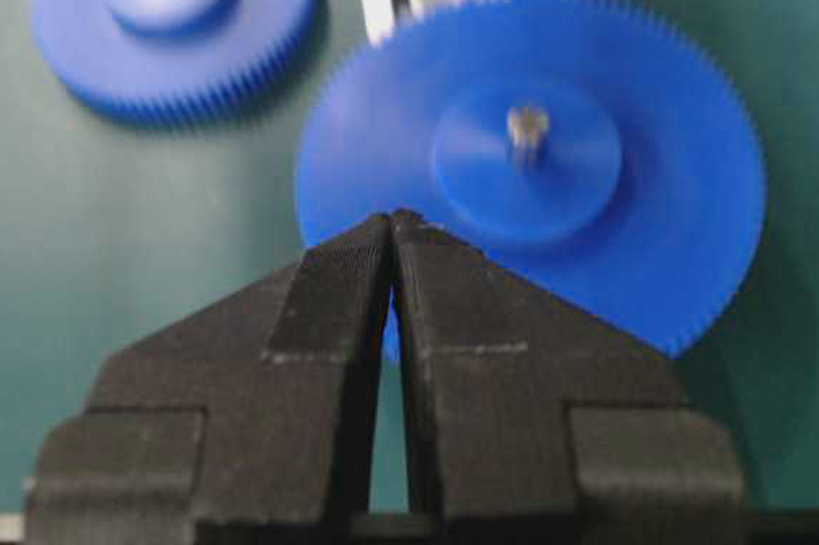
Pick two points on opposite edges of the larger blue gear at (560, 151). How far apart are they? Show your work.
Physical span: about 14.7 cm
Edge pixels: (331, 81), (763, 213)
Apparent span = sqrt((763 - 331)^2 + (213 - 81)^2) = 452 px
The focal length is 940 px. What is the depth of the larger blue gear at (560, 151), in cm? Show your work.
Depth = focal length * physical span / apparent span = 940 * 14.7 / 452 = 30.6 cm
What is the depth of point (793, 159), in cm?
35.3
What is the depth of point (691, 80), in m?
0.311
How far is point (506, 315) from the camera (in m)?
0.100
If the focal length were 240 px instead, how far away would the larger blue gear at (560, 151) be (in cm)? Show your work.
Depth = focal length * physical span / apparent span = 240 * 14.7 / 452 = 7.8 cm
